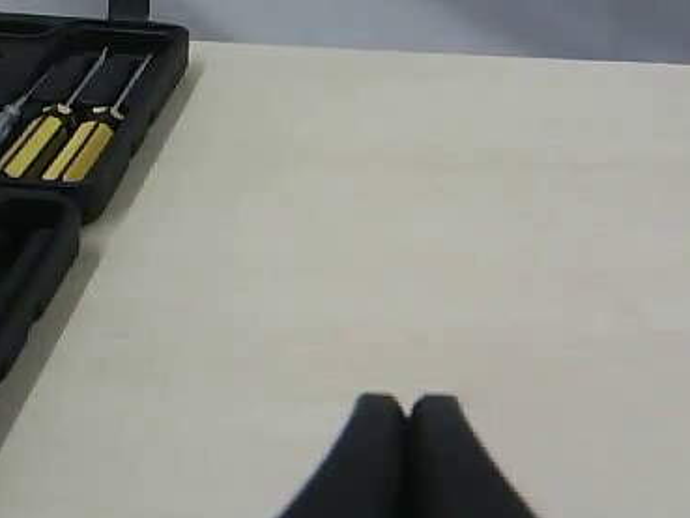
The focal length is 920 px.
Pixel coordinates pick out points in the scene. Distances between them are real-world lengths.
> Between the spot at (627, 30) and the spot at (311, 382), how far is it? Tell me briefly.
About 0.50 m, straight-line.
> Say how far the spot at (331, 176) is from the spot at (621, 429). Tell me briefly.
Just about 0.21 m.
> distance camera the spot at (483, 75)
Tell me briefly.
Maybe 0.59 m.
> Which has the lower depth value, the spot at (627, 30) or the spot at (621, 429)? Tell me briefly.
That would be the spot at (621, 429).
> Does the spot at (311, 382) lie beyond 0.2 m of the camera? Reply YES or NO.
YES
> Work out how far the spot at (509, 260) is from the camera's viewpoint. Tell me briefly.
I'd estimate 0.43 m.
